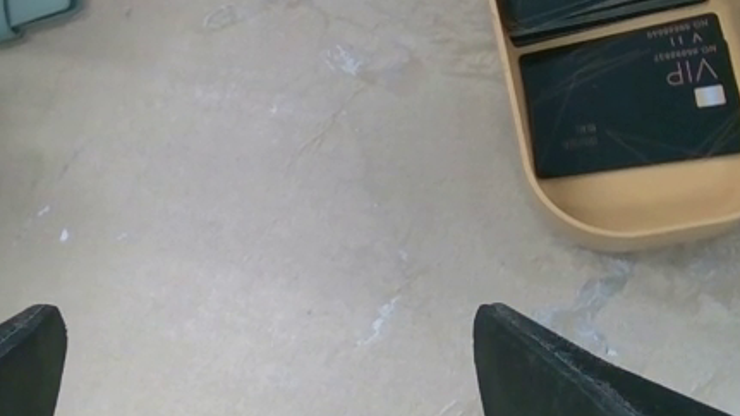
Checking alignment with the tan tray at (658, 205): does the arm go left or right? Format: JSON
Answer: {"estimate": "right"}
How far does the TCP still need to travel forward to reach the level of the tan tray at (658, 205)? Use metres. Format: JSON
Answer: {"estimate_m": 0.129}
